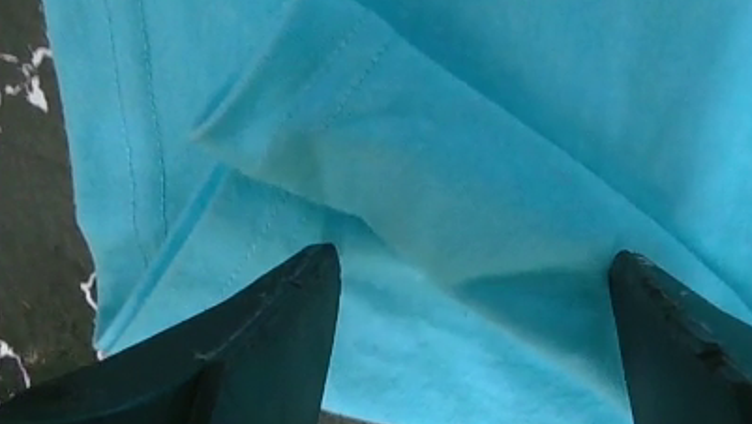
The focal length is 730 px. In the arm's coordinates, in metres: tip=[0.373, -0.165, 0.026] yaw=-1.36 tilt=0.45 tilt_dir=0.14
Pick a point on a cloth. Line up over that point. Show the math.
Cloth: pixel (488, 6)
Where the gripper would land: (475, 264)
Offset right in the picture: about 0.002 m
Offset up in the picture: about 0.052 m
Picture right, in the arm's axes = (cos(yaw), sin(yaw)) = (cos(-1.36), sin(-1.36)) = (0.209, -0.978)
Picture up, in the arm's axes = (-sin(yaw), cos(yaw)) = (0.978, 0.209)
Move = offset right * picture right + offset up * picture up = 0.002 * (0.209, -0.978) + 0.052 * (0.978, 0.209) = (0.051, 0.009) m
Goal = tip + move = (0.373, -0.165) + (0.051, 0.009) = (0.424, -0.156) m
Length of the move = sqrt(0.051^2 + 0.009^2) = 0.052 m
Lined up to begin with (within 0.02 m)? 0.052 >= 0.02, so no
